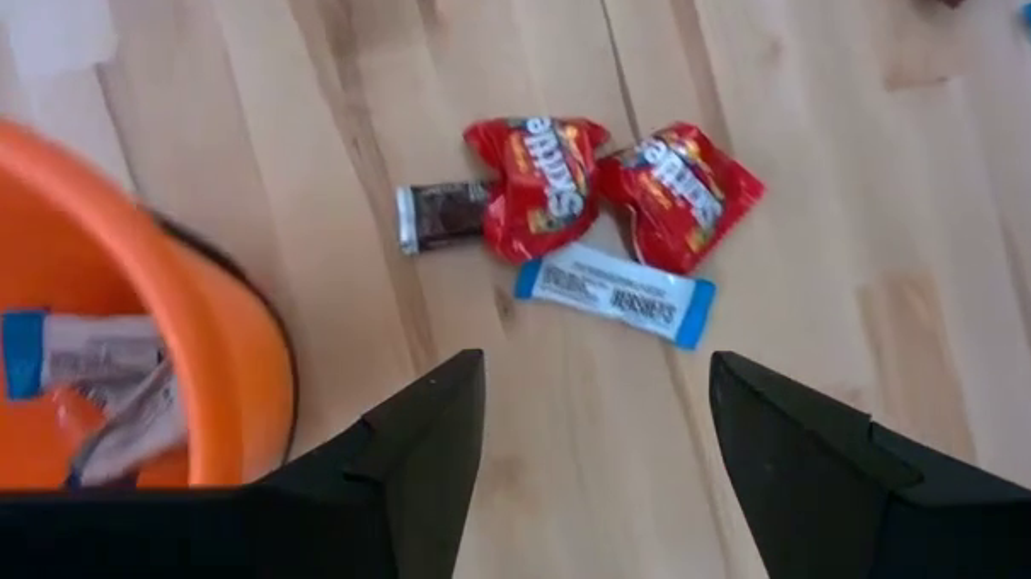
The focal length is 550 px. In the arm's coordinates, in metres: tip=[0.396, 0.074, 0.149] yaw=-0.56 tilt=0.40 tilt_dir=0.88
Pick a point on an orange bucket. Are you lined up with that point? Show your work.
Orange bucket: at (103, 358)
Going straight down, the gripper lands at: (555, 333)
Offset right in the image ~ -0.173 m
Offset up in the image ~ -0.007 m
Image right, in the arm's axes = (cos(yaw), sin(yaw)) = (cos(-0.56), sin(-0.56)) = (0.847, -0.531)
Image up, in the arm's axes = (-sin(yaw), cos(yaw)) = (0.531, 0.847)
Move = offset right * image right + offset up * image up = -0.173 * (0.847, -0.531) + (-0.007) * (0.531, 0.847) = (-0.150, 0.086) m
New position = tip + move = (0.396, 0.074) + (-0.150, 0.086) = (0.246, 0.160) m
Length of the move = sqrt((-0.150)**2 + 0.086**2) = 0.173 m
Lined up (within 0.02 m)? 0.173 >= 0.02, so no
